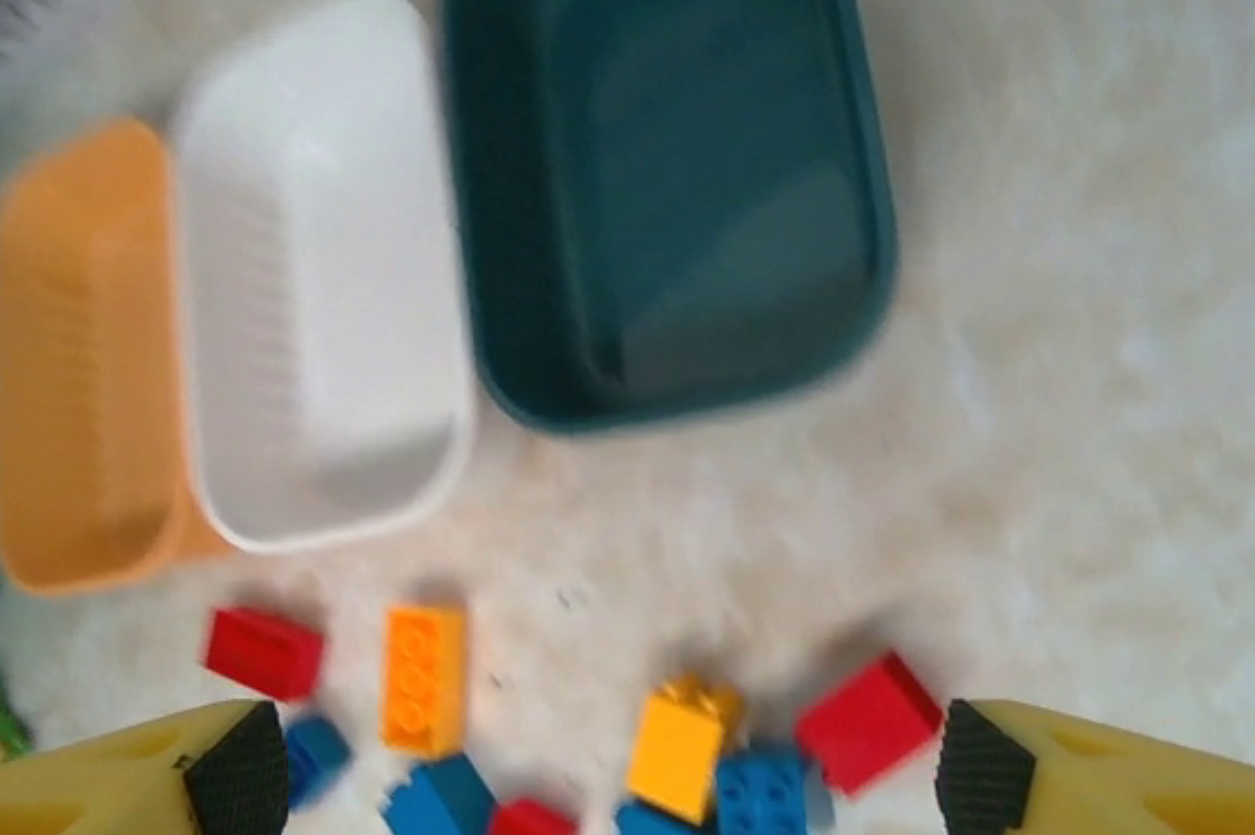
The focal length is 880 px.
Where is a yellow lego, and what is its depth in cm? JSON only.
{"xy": [691, 720], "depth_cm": 32.5}
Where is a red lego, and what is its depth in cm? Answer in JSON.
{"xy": [880, 715], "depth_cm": 29.5}
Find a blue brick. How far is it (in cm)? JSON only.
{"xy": [438, 813], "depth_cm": 37.1}
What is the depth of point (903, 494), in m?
0.33
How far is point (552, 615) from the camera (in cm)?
39.2
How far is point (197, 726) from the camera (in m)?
0.08
